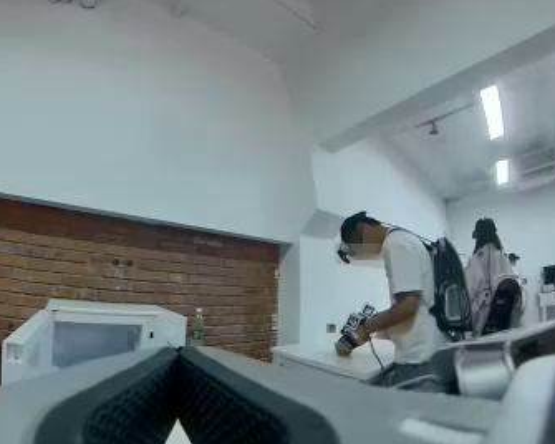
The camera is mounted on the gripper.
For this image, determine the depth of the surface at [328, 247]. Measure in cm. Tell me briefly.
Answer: It's roughly 196.9 centimetres from the lens.
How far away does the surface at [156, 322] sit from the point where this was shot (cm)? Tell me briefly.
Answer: Estimated at 70.1 centimetres.
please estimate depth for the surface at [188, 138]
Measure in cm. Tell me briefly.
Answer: That's 134.7 centimetres.
